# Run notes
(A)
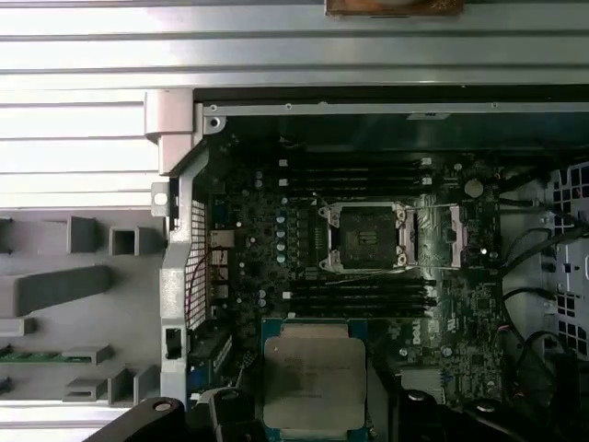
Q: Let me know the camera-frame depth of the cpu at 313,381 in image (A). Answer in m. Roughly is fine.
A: 0.15m.
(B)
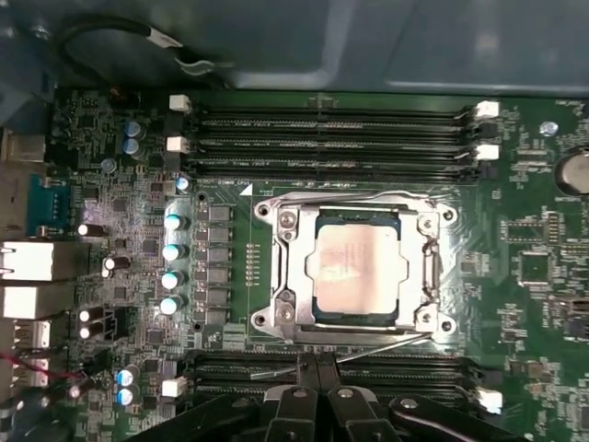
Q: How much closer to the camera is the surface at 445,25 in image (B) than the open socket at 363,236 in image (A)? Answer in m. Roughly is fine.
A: 0.25m.
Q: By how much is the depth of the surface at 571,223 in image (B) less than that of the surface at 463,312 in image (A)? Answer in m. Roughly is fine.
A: 0.20m.
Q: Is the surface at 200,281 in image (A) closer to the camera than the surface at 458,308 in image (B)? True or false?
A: False.
